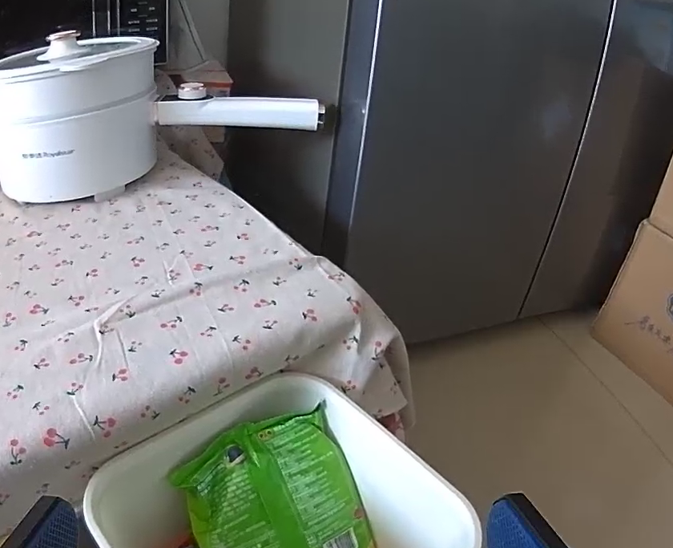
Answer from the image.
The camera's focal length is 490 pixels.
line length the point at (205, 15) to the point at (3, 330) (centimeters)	84.7
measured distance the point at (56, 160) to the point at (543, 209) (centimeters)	71.3
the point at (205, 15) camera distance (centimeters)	93.3
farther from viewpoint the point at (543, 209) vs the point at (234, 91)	point at (234, 91)
